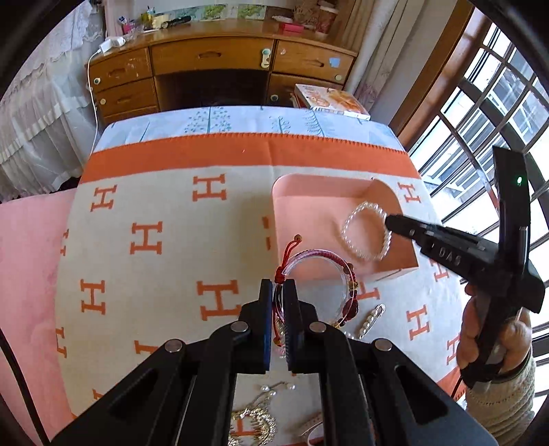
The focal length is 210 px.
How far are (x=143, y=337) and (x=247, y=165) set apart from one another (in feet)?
0.885

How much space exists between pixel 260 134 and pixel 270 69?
60.8 cm

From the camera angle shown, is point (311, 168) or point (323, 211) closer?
point (323, 211)

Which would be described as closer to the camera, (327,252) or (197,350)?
(197,350)

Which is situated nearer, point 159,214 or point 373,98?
point 159,214

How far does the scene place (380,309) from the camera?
0.777ft

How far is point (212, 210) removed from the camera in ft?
0.858

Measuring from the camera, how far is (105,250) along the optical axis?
21.4 cm

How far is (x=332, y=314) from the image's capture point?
0.750 ft

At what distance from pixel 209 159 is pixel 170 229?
4.87 inches

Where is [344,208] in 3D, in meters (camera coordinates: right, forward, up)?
(0.103, 0.292, 0.036)

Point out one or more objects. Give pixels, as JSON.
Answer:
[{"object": "red bracelet", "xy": [319, 278]}]

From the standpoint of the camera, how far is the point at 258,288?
229 millimetres

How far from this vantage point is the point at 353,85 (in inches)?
28.74

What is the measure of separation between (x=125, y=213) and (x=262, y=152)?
22.6 centimetres

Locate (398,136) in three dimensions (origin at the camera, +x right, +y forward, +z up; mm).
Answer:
(521, 695, 402)

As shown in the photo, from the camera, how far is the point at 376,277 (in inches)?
8.80

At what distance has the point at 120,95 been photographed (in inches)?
24.07
